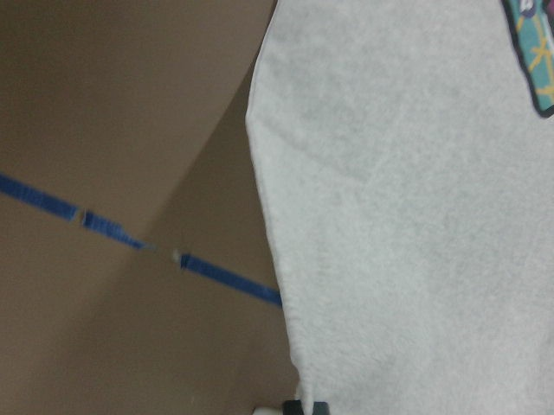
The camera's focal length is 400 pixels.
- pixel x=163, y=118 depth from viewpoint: 26.1cm.
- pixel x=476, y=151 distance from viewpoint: 33.5cm.
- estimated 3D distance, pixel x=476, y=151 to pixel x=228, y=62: 21.5cm.
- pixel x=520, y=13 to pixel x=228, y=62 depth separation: 6.6cm.
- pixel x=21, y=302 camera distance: 25.1cm.
